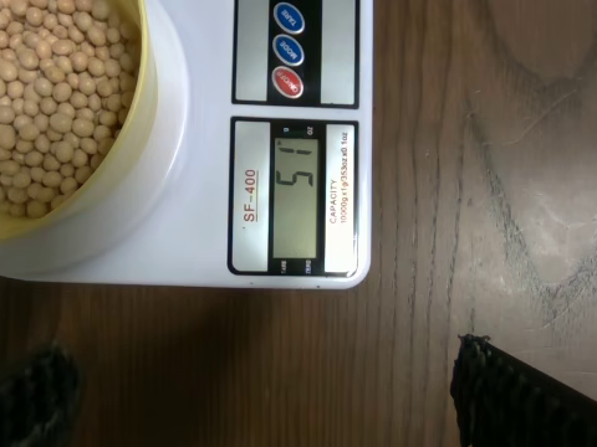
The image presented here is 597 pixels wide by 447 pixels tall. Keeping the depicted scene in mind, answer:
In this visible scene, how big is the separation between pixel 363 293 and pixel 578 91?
138mm

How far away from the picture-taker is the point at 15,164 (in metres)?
0.14

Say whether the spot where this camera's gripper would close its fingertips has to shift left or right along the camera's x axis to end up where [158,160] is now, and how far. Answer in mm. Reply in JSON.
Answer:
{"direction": "left", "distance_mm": 48}

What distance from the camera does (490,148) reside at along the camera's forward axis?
196mm

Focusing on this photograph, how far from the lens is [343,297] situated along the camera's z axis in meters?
0.19

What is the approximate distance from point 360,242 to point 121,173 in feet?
0.33

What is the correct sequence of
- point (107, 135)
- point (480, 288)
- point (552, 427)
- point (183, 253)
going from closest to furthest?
point (552, 427) < point (107, 135) < point (183, 253) < point (480, 288)

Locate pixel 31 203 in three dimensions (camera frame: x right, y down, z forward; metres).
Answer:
(-0.098, -0.008, 0.140)

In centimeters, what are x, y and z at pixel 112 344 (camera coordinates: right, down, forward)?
(-9.0, 5.9, 18.8)

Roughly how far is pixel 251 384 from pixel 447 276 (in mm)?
104

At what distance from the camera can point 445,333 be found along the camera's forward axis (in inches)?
7.50

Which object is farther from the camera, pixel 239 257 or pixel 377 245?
pixel 377 245

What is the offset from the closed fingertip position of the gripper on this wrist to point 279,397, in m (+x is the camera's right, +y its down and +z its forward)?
(-0.001, 0.048, 0.093)

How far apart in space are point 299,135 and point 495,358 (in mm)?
119

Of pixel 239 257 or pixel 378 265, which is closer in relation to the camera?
pixel 239 257

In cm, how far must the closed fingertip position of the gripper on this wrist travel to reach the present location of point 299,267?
8.1

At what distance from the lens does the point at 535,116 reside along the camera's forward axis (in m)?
0.20

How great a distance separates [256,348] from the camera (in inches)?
7.44

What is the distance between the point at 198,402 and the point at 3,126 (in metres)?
0.14

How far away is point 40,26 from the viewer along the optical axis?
14.9 cm

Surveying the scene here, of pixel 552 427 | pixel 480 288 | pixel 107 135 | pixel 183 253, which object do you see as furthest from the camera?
pixel 480 288

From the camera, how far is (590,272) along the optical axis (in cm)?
19.2

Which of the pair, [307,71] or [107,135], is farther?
[307,71]

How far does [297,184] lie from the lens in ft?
0.58

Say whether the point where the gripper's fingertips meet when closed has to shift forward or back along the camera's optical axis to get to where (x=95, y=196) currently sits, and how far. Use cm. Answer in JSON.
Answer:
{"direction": "forward", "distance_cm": 3.3}

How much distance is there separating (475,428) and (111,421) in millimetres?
165

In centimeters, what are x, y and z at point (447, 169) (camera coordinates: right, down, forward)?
(6.9, -2.5, 19.5)
